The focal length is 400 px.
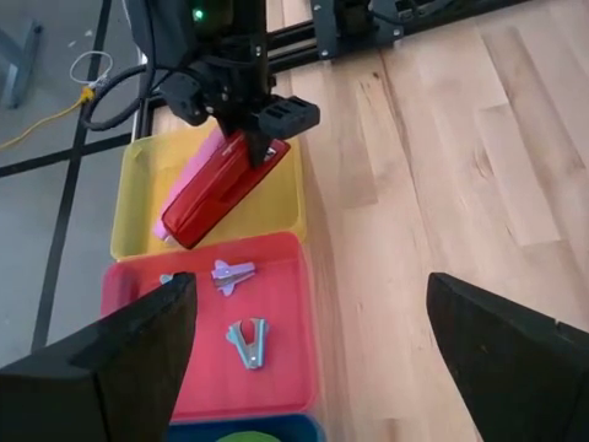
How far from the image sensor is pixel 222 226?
1.800ft

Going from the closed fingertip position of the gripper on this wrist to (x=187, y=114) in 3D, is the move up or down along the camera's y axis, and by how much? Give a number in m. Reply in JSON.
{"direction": "up", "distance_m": 0.117}

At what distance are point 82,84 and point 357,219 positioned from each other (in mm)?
2297

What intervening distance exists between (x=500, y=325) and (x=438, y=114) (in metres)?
0.507

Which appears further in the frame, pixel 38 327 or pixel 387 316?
pixel 38 327

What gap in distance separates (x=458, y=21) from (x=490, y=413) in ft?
2.101

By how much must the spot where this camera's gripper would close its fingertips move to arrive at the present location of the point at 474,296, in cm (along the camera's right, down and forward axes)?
(3.3, -0.4, -2.2)

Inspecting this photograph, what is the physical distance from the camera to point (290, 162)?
0.564 meters

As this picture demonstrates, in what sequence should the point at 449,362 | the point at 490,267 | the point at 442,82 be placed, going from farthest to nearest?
1. the point at 442,82
2. the point at 490,267
3. the point at 449,362

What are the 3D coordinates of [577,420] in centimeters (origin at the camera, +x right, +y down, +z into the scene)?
(4.3, 3.0, 6.1)

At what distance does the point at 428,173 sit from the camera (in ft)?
1.649

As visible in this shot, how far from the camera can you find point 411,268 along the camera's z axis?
0.459 meters

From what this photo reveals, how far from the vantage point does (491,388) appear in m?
0.081

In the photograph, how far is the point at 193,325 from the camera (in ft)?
0.332

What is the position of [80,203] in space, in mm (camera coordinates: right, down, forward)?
(-1012, -84, 1833)

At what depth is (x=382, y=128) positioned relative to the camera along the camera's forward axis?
0.549 meters

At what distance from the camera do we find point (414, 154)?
51.9 cm

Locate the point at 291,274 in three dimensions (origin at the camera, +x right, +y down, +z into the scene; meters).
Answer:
(-0.004, 0.066, 0.493)

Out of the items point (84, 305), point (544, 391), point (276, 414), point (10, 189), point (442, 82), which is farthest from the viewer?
point (10, 189)

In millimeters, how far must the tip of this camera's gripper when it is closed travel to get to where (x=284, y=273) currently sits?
389

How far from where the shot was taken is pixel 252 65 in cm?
37.0

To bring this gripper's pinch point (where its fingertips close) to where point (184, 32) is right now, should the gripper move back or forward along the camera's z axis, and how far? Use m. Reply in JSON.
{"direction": "forward", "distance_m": 0.192}

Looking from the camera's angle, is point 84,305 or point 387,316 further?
point 84,305

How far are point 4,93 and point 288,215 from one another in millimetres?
2712

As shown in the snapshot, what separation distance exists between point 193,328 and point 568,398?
0.079m

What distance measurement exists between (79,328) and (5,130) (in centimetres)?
143.2

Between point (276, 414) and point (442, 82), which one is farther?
point (442, 82)
